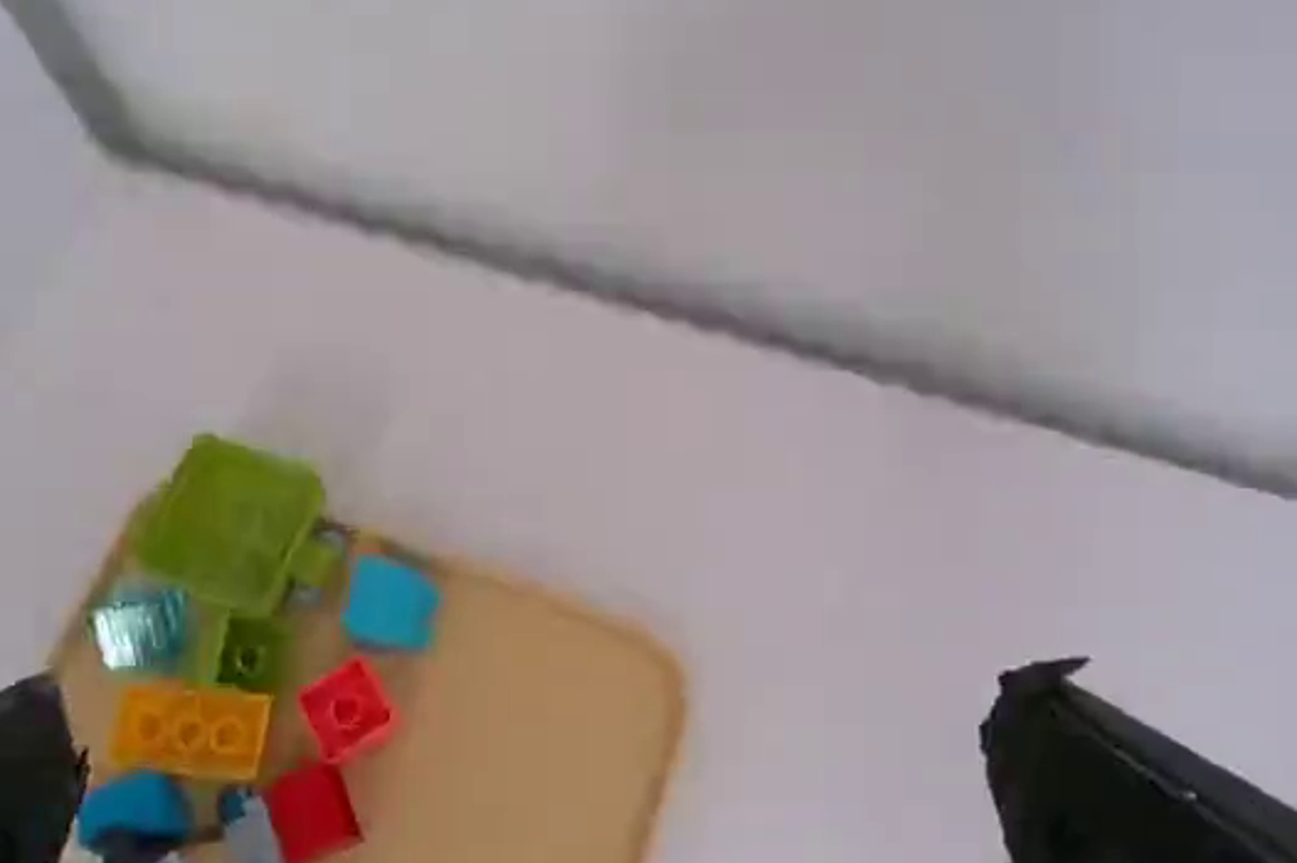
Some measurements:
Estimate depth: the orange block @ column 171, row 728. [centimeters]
39.8 centimeters

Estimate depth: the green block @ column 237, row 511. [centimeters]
42.0 centimeters

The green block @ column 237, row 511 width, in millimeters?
67 millimeters

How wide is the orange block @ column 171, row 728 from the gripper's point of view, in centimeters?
3.4 centimeters

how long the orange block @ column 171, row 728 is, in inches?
2.5 inches

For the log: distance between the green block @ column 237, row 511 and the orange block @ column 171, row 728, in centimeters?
9.3 centimeters

